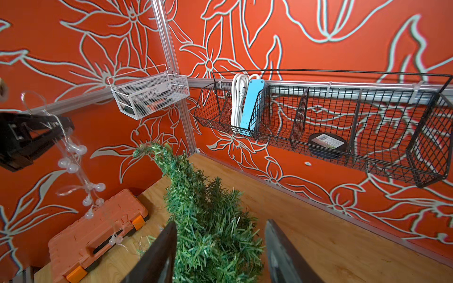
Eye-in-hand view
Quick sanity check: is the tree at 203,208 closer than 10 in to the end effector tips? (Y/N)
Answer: Y
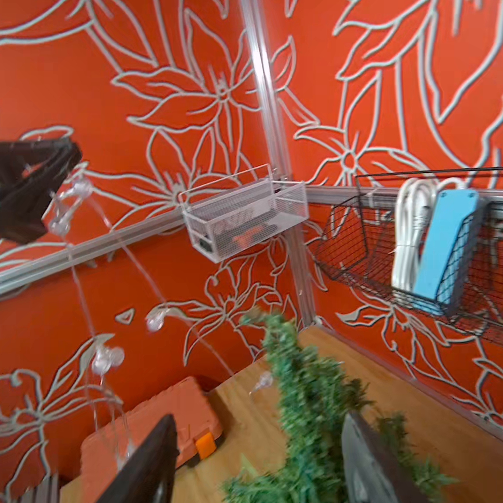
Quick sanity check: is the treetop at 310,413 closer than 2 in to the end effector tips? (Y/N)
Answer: N
